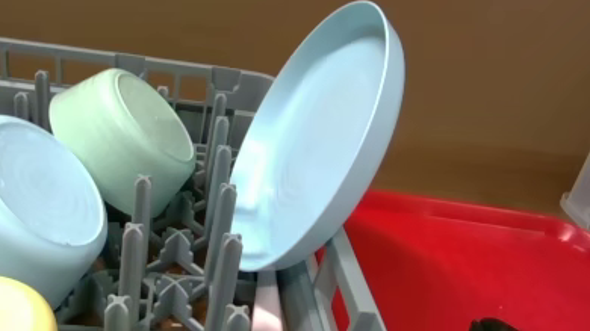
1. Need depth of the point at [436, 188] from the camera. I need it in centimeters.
58.0 centimeters
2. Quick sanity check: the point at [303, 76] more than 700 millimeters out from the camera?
no
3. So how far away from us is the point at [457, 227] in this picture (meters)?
0.504 meters
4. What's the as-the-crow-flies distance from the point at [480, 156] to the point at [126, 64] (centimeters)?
47.6 centimeters
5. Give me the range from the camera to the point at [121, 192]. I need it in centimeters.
31.4 centimeters
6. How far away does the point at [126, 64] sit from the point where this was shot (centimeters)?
46.0 centimeters
